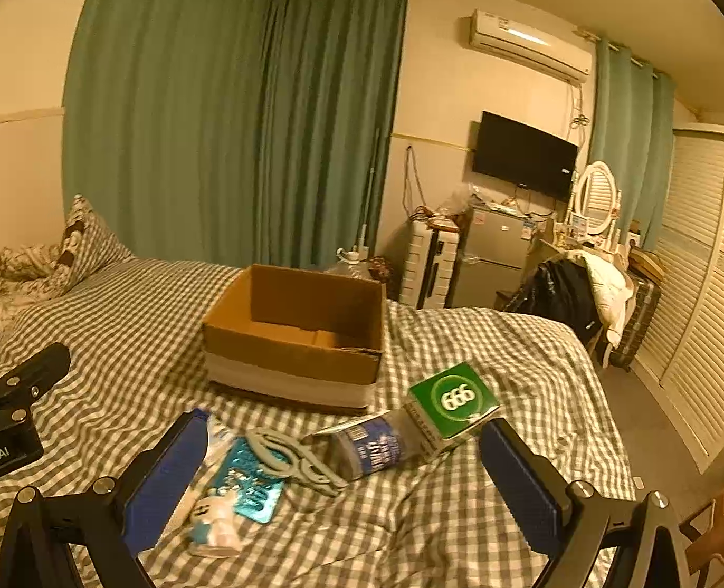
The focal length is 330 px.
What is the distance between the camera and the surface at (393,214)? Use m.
2.216 metres.
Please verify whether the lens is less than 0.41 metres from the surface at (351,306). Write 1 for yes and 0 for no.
0
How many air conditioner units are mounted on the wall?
There is one air conditioner unit on the wall.
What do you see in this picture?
I see a bed with a checkered cover in a bedroom, with an open cardboard box and several small items lying on it in front of my gripper.
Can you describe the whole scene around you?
I'm facing a bed with a black-and-white checkered cover, where an empty cardboard box sits behind a green box, a clear container with a blue label, a blue packet and a small white figure. Behind the bed are long green curtains, a silver suitcase, a small fridge and a wall-mounted screen below an air conditioner. To the right there are clothes draped over a chair, an oval mirror and white louvered doors.
